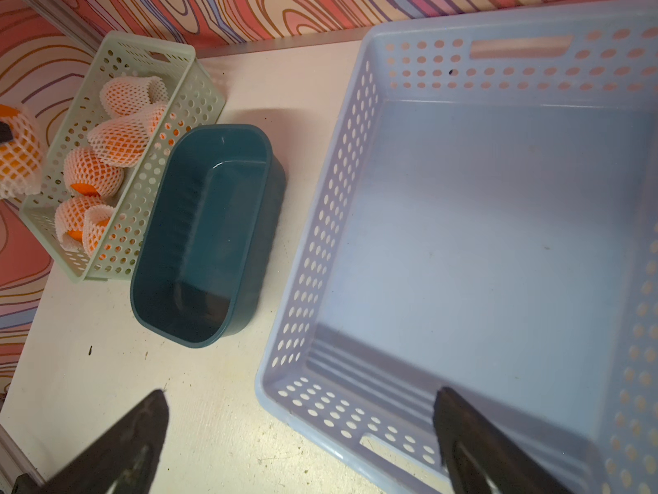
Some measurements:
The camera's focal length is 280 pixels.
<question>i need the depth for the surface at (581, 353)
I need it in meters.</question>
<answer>0.238 m</answer>
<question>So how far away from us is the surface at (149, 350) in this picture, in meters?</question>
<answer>0.381 m</answer>
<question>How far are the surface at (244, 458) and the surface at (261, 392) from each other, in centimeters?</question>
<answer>14.0 cm</answer>
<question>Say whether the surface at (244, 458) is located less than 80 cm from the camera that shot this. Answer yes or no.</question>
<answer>yes</answer>
